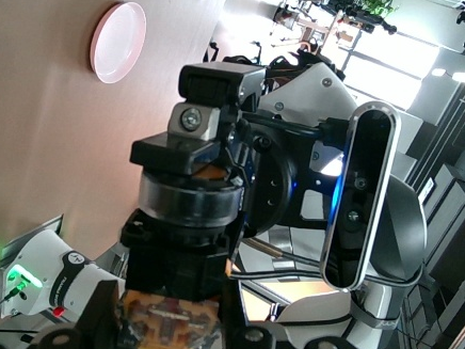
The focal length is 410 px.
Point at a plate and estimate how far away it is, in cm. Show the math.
Location: (117, 44)
Edge pixels: (99, 78), (137, 3)
Apparent size = sqrt((137 - 99)**2 + (78 - 3)**2) = 84 px
Actual size ~ 18.5 cm
Depth = focal length * actual size / apparent size = 410 * 18.5 / 84 = 90.3 cm
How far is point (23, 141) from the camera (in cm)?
78.5
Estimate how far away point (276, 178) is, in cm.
24.4
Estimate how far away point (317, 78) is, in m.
0.333
